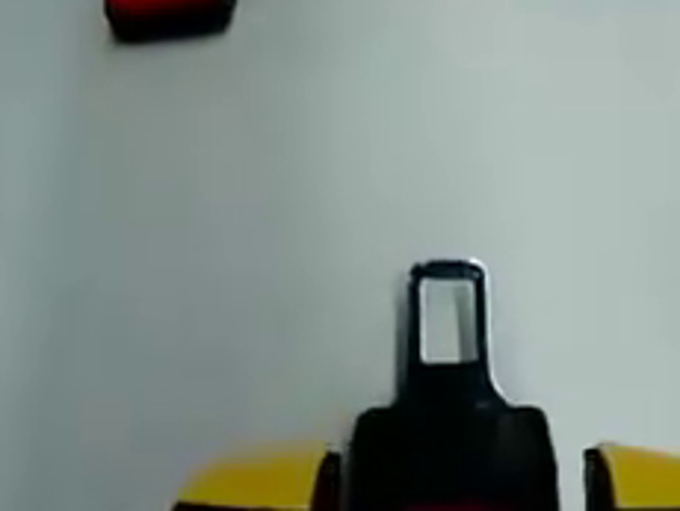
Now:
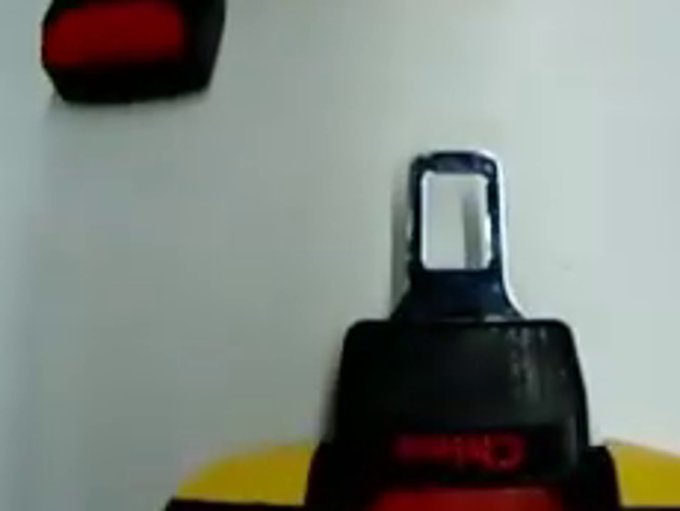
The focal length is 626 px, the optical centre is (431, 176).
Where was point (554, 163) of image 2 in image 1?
[486, 79]
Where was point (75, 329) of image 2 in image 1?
[120, 203]
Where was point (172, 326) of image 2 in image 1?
[198, 195]
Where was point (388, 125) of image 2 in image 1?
[363, 55]
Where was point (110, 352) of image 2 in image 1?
[148, 217]
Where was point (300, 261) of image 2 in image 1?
[295, 146]
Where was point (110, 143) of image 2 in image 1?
[151, 74]
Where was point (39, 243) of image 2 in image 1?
[92, 146]
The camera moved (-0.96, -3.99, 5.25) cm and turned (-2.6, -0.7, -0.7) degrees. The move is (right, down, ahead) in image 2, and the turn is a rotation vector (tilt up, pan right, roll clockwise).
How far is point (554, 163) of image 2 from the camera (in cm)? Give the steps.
In image 1: (486, 79)
Lens distortion: small
Corrected for the turn = (486, 79) rotated by (2.6, 0.7, 0.7) degrees = (496, 50)
Disparity in y = 50 - 163 = -113 px
Pixels from centre = 50 - 176 = -126 px
Depth = (focal length * move down - pixels from centre * move ahead) / disparity = (626 * (-3.99) - (-126) * 5.25) / (-113) = (-2497.74 - (-661.5)) / (-113) = -1836.24 / (-113) = 16.2 cm
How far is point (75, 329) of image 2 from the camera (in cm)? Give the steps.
In image 1: (120, 203)
Lens distortion: too large to triangulate
Depth by eye ≈ 13.8 cm
